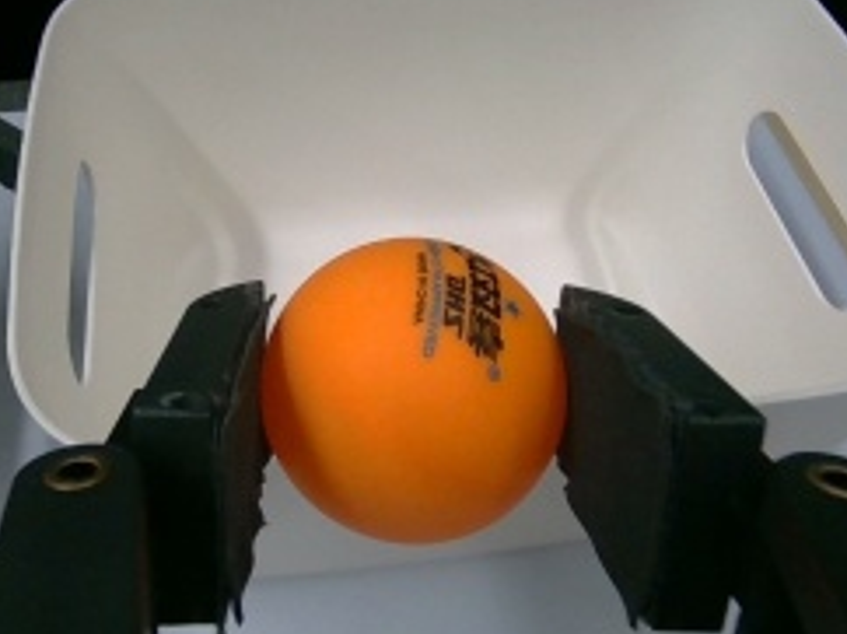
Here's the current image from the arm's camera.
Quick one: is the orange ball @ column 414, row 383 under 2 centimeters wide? no
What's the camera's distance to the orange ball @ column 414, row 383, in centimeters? about 7.1 centimeters
